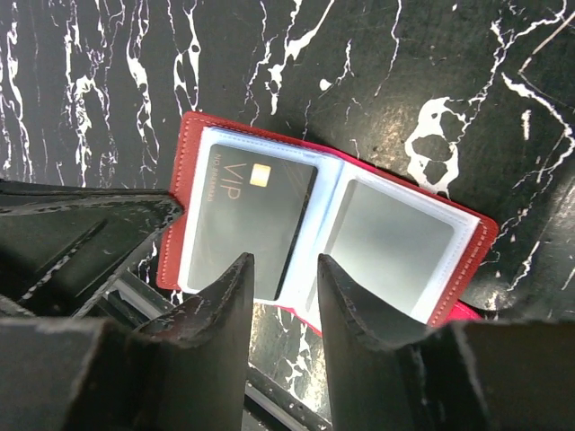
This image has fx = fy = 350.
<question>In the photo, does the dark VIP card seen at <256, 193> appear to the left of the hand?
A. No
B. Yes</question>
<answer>B. Yes</answer>
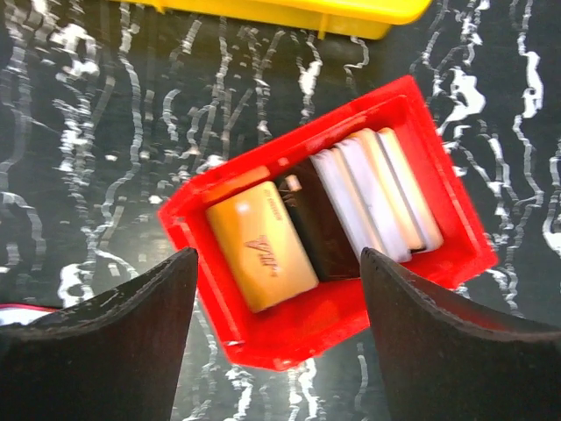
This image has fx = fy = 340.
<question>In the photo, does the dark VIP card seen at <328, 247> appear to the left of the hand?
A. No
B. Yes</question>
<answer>A. No</answer>
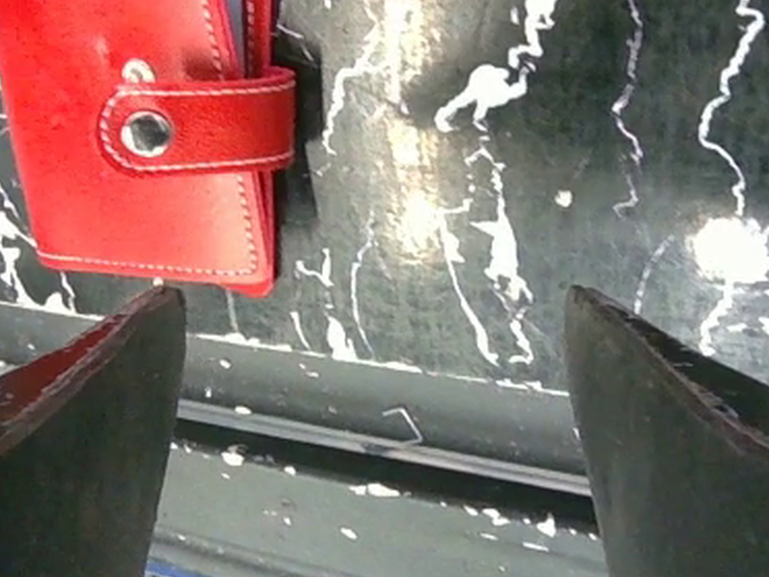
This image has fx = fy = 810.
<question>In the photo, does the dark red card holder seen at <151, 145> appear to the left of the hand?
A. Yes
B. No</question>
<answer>A. Yes</answer>
